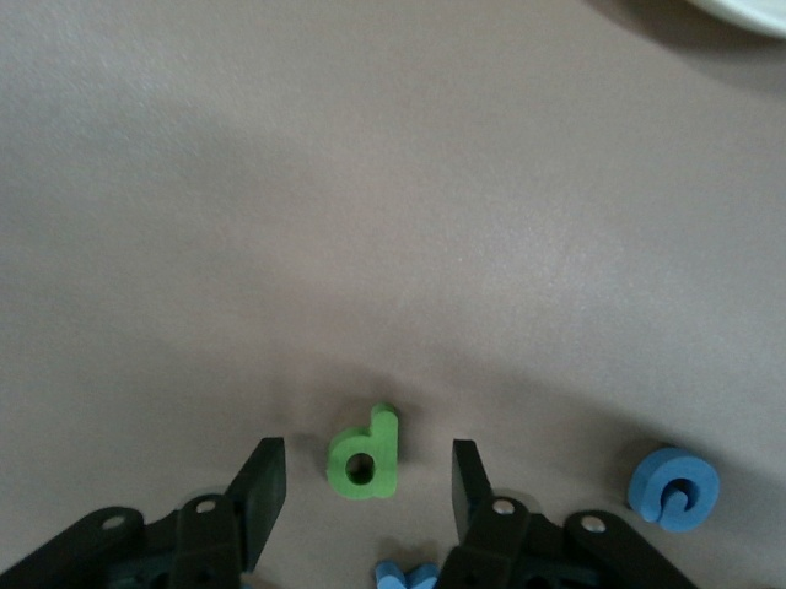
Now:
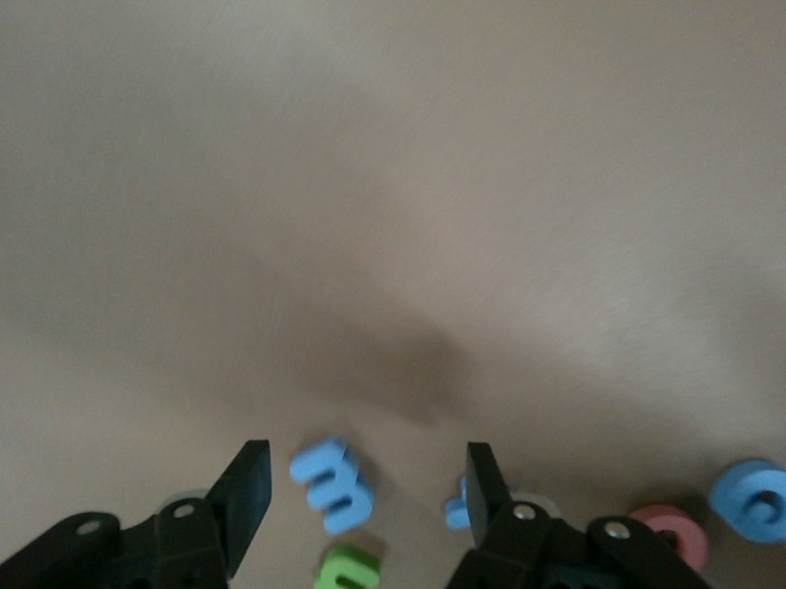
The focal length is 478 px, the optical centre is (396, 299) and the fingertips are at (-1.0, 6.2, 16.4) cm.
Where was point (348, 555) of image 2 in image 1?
out of view
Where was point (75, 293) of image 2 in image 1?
out of view
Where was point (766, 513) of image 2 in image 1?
[682, 501]
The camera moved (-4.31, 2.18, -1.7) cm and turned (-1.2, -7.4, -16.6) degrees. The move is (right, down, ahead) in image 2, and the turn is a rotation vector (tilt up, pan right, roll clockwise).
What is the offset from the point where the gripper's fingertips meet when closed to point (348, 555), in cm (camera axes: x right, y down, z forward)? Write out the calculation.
Match in image 1: out of view, so can't triangulate
Depth ≈ 20.3 cm
Right of the camera = (x - centre x) * depth / focal length = (348 - 396) * 20.3 / 478 = -2.0 cm
Down from the camera = (y - centre y) * depth / focal length = (555 - 299) * 20.3 / 478 = 10.9 cm
Offset = (right, down, depth) - fingertips = (-2.0, 10.9, 20.3) - (-1.0, 6.2, 16.4) = (-1.0, 4.7, 3.9) cm
Between the fingers? no
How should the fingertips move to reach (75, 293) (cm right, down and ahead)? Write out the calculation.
Match in image 1: out of view, so can't triangulate
Depth ≈ 19.2 cm
Right of the camera ≈ -13.1 cm
Down from the camera ≈ -0.2 cm
Offset = (right, down, depth) - fingertips = (-13.1, -0.2, 19.2) - (-1.0, 6.2, 16.4) = (-12.1, -6.4, 2.8) cm
Between the fingers? no
